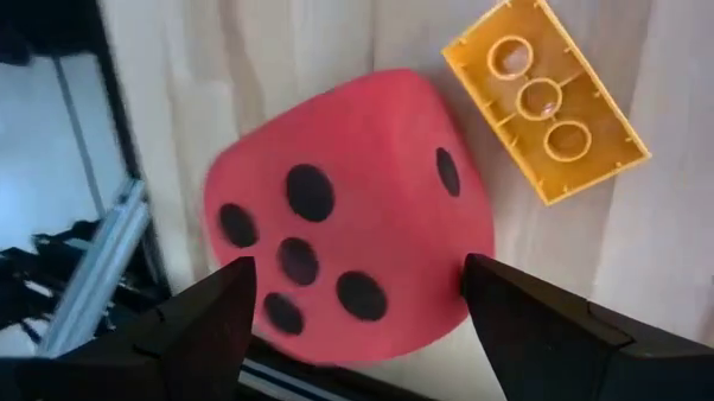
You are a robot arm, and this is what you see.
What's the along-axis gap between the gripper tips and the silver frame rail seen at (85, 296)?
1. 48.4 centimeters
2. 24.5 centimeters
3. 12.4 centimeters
3
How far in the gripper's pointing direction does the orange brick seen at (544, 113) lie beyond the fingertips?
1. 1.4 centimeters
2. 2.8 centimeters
2
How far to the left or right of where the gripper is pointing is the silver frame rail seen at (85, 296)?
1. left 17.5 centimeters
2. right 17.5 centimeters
1
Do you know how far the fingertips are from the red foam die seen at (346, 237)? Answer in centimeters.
1.3 centimeters
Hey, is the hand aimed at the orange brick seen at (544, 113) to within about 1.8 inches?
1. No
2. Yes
1
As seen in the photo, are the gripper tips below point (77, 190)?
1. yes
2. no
1
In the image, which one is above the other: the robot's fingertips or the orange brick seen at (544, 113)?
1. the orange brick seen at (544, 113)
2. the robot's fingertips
1
